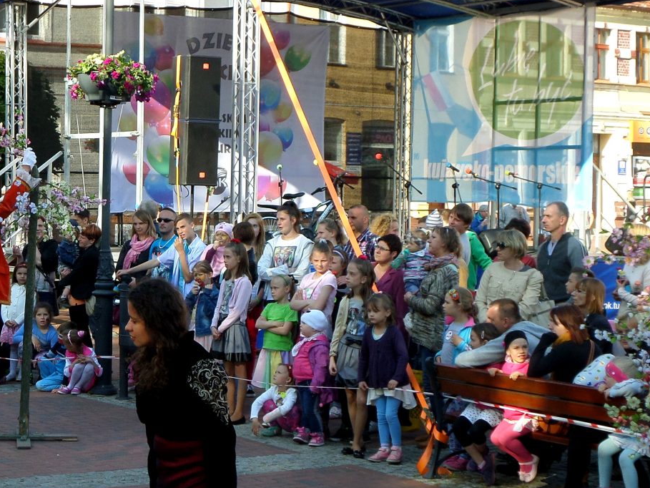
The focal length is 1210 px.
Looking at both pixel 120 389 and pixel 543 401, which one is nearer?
pixel 543 401

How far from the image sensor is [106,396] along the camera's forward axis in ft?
40.1

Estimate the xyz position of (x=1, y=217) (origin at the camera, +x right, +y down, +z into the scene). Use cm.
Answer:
(-246, -20, 925)

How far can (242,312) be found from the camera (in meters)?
10.8

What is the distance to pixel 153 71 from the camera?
21873 mm

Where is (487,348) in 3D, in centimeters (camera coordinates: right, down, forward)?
(115, 74, 864)

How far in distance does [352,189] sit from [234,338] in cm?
2324

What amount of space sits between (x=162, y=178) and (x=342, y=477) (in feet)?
46.5

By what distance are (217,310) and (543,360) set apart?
3.72 metres

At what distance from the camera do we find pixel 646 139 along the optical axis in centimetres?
4660

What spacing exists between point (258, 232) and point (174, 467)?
733cm

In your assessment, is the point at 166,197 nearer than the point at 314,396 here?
No

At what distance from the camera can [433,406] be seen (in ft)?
28.5

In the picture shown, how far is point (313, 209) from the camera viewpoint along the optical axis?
22.0 meters

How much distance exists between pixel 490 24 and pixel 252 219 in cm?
1113

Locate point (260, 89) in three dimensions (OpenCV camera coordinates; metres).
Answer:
(-1.21, -2.92, 22.82)

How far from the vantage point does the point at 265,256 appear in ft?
38.2

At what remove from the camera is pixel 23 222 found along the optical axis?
10.4 metres

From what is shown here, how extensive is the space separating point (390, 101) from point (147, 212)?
22966 millimetres

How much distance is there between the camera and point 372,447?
978cm

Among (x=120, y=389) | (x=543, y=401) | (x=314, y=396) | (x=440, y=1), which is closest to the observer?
(x=543, y=401)

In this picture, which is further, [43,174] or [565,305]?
[43,174]

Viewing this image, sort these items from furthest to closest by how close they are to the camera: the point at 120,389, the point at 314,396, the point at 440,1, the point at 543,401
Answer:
the point at 440,1 > the point at 120,389 > the point at 314,396 > the point at 543,401
